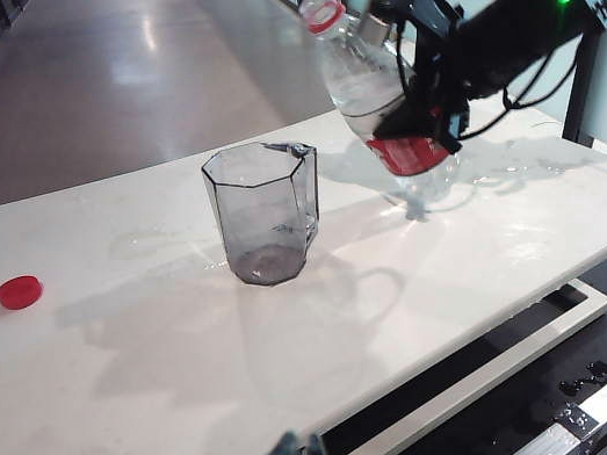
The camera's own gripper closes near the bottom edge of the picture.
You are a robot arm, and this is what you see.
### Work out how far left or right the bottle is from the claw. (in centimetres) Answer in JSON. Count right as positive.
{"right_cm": 1.1}

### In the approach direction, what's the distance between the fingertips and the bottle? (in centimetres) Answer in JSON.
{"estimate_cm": 41.4}

